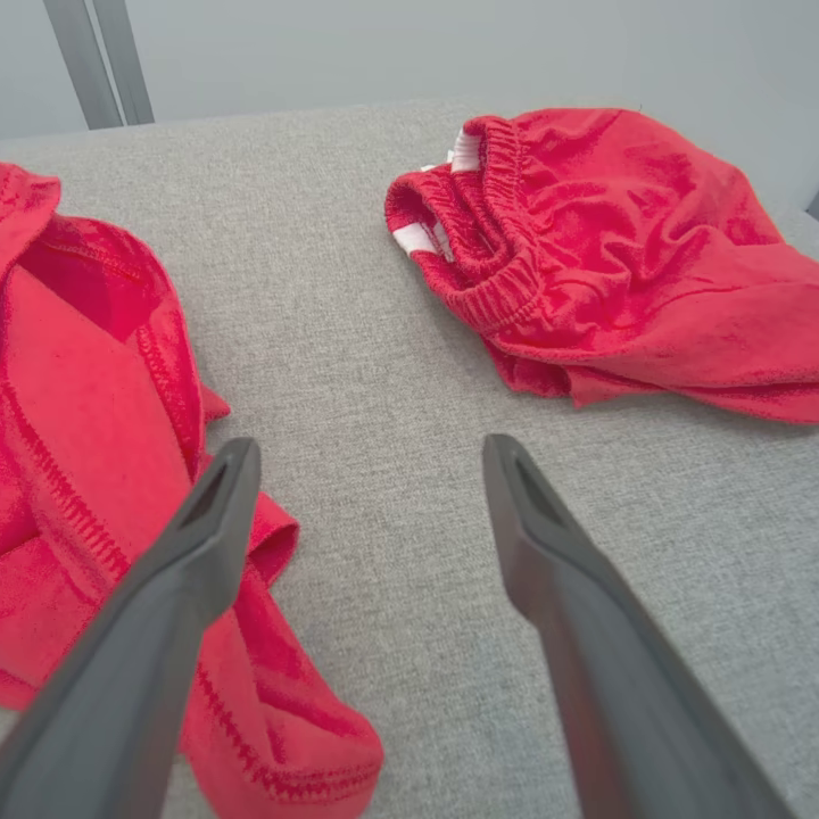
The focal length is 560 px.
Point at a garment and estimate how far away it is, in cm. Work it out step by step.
Position in the image: (589, 237)
Edge pixels: (465, 123), (767, 418)
Size in the image = √((767 - 465)² + (418 - 123)²) = 422 px
True size ≈ 16.6 cm
Distance from the camera = focal length · true size / size in the image = 560 · 16.6 / 422 = 22.0 cm
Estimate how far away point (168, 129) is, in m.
0.368
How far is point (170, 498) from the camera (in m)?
0.130
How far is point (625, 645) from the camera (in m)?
0.065
